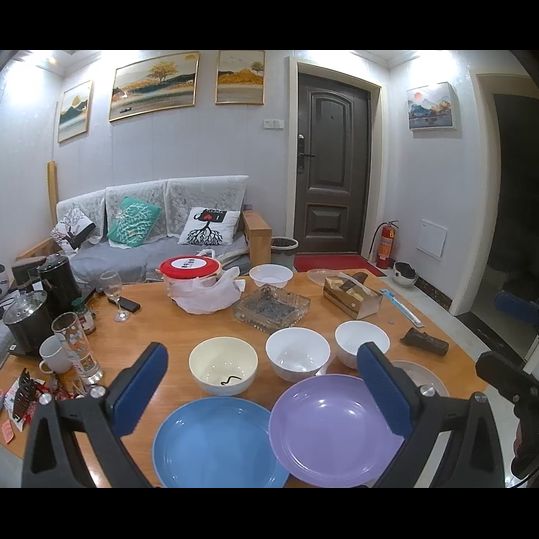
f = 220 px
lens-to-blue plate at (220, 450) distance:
0.24 m.
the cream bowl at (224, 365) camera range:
0.39 m.
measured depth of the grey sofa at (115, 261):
1.18 m.
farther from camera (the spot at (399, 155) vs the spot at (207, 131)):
The spot at (399, 155).
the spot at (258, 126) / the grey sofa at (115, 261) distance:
1.51 m.
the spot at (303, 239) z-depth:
2.31 m.
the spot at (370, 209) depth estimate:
2.22 m.
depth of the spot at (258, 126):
1.60 m.
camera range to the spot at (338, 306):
0.62 m.
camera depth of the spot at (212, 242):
1.47 m.
